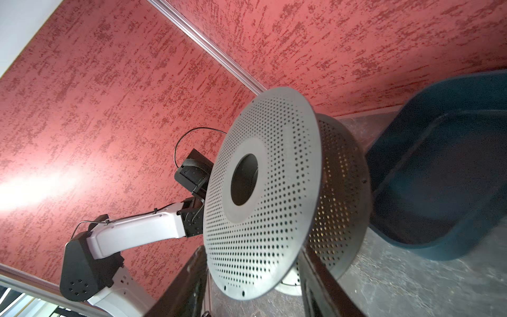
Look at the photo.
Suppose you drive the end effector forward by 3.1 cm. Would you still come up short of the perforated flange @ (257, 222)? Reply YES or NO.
YES.

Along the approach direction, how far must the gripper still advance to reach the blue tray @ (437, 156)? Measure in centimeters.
19.0 cm.

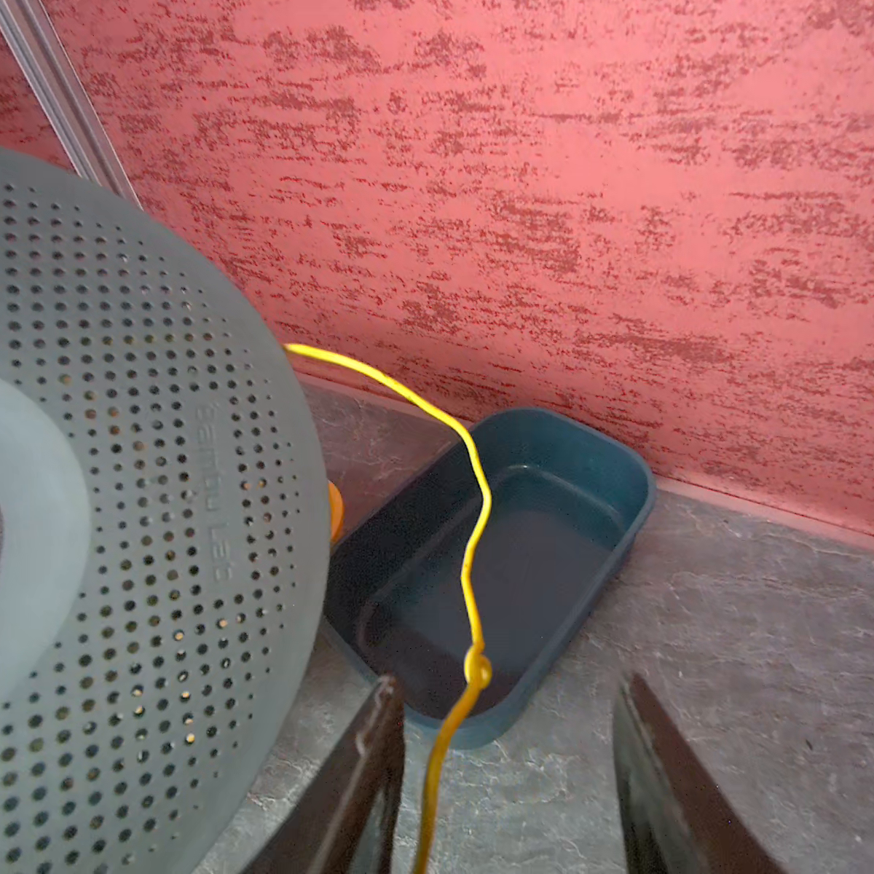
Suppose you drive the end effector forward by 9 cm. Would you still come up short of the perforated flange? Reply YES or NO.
NO.

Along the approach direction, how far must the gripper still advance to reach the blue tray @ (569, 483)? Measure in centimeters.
31.7 cm.

